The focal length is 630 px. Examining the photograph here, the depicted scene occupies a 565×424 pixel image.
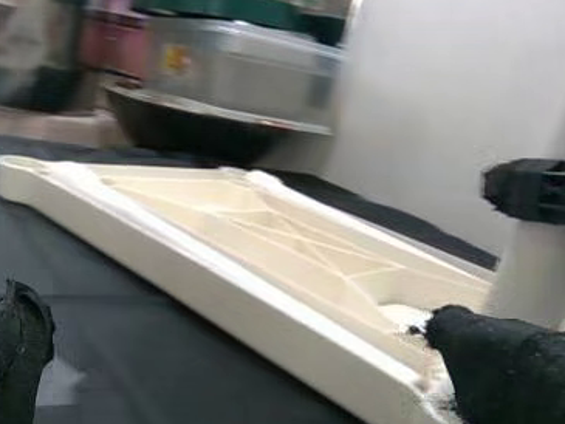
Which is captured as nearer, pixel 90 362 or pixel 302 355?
pixel 90 362

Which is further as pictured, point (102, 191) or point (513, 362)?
point (102, 191)

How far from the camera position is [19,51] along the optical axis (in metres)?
1.103

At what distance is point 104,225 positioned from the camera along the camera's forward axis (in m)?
0.517

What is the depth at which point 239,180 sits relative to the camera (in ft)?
2.508

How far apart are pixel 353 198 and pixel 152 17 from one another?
45.8 centimetres

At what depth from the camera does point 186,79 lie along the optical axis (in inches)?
40.53

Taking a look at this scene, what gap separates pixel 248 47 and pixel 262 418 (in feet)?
2.400

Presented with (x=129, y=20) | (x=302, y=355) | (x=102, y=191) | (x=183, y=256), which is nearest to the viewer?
(x=302, y=355)

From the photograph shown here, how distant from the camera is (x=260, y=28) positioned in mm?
1001

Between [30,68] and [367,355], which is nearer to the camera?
[367,355]

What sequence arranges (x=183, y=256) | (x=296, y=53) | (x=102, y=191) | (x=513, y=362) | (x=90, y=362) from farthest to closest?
(x=296, y=53), (x=102, y=191), (x=183, y=256), (x=90, y=362), (x=513, y=362)

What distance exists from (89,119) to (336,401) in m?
0.977

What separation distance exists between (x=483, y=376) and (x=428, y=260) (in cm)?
50.6

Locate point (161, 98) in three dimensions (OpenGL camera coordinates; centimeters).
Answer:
(-20.7, 19.5, -105.9)

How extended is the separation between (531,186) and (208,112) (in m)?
0.730

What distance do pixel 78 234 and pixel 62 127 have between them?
0.695 meters

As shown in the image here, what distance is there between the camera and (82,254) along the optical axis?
0.500 m

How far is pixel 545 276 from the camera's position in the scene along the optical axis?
0.279 meters

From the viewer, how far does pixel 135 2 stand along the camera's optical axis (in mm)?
1049

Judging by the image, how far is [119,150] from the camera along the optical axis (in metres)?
0.915

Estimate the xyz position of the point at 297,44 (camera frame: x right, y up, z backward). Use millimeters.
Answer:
(22, 269, -1026)

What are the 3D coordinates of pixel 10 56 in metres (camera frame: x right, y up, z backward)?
(-0.493, 0.283, -1.093)
